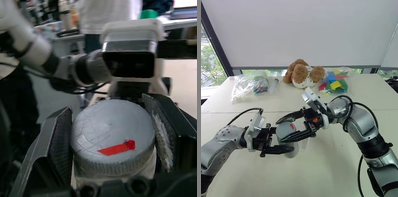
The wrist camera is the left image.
[INFO] depth of the lid located at <111, 133>: 82 millimeters
[INFO] the lid located at <111, 133> span across: 42 millimeters
